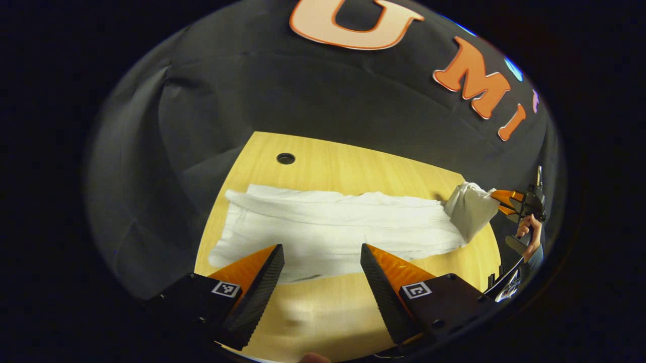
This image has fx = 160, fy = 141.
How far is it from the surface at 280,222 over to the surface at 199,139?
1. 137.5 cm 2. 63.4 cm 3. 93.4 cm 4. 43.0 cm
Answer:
4
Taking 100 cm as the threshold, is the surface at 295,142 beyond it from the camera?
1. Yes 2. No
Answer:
2
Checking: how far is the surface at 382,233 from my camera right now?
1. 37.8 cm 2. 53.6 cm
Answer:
1
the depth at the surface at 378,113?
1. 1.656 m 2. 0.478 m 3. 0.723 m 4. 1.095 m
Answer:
2
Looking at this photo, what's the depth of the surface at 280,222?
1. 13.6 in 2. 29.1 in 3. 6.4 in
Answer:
1
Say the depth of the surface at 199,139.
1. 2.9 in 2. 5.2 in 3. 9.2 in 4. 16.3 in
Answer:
4
